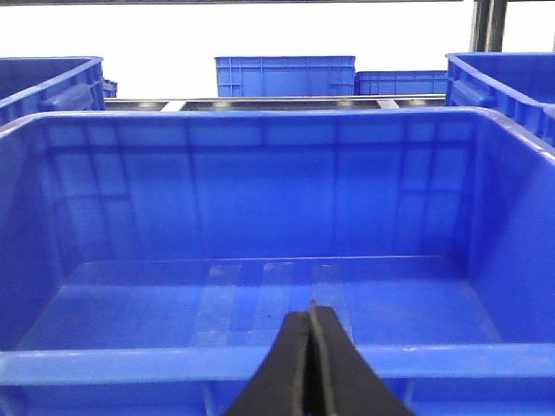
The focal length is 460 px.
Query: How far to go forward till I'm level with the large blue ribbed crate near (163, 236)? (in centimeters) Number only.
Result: 33.5
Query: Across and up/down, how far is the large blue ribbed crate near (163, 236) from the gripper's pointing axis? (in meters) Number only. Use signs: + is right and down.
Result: -0.140, 0.111
